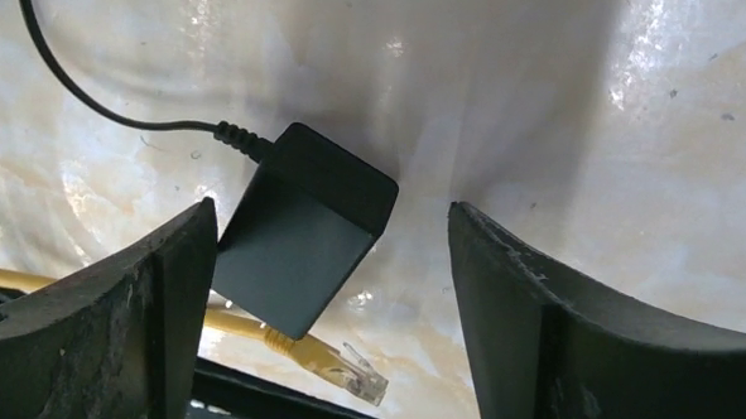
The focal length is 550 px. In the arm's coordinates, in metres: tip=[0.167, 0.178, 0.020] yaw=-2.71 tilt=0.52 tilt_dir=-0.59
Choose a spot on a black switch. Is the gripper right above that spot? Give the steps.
Black switch: pixel (311, 218)
Going straight down, the gripper lands at: (331, 212)
Gap right in the picture ≈ 0.000 m
Gap up in the picture ≈ 0.008 m
Picture right, in the arm's axes = (cos(yaw), sin(yaw)) = (cos(-2.71), sin(-2.71)) = (-0.908, -0.418)
Picture up, in the arm's axes = (-sin(yaw), cos(yaw)) = (0.418, -0.908)
Move = gap right * picture right + gap up * picture up = 0.000 * (-0.908, -0.418) + 0.008 * (0.418, -0.908) = (0.003, -0.007) m
New position = tip + move = (0.167, 0.178) + (0.003, -0.007) = (0.170, 0.171) m
Distance to move = sqrt(0.003^2 + (-0.007)^2) = 0.008 m
Lined up (within 0.02 m)? 0.008 < 0.02, so yes
